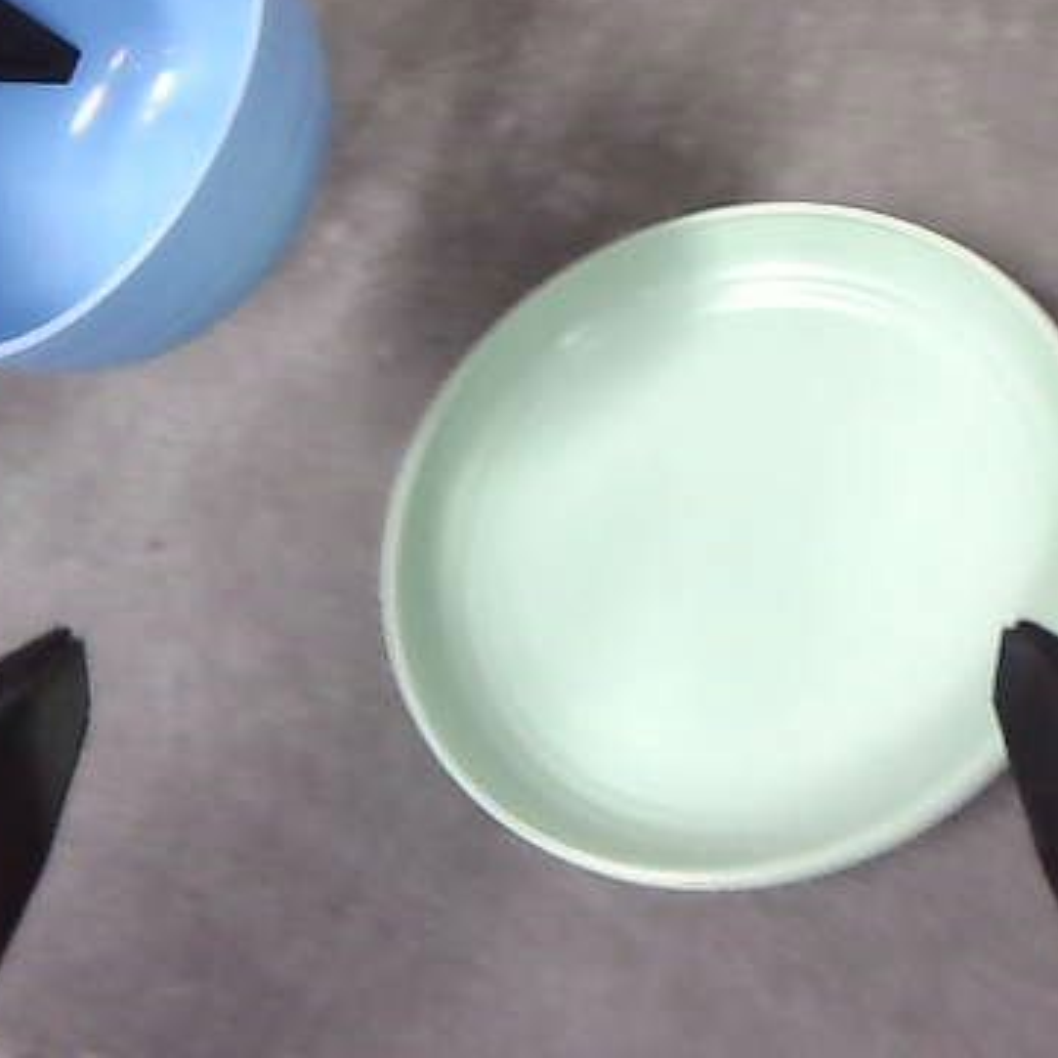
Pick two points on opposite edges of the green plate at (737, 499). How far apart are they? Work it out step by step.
Actual size: about 19.6 cm
Edge pixels: (541, 845), (949, 240)
Size in pixels = sqrt((949 - 541)^2 + (845 - 240)^2) = 730 px
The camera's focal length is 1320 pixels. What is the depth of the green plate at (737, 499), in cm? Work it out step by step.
Distance = focal length * actual size / size in pixels = 1320 * 19.6 / 730 = 35.4 cm
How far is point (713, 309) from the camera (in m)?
0.411
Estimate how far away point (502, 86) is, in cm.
51.3
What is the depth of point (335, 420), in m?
0.456
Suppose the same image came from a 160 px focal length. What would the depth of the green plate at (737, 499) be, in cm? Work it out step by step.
Distance = focal length * actual size / size in pixels = 160 * 19.6 / 730 = 4.3 cm
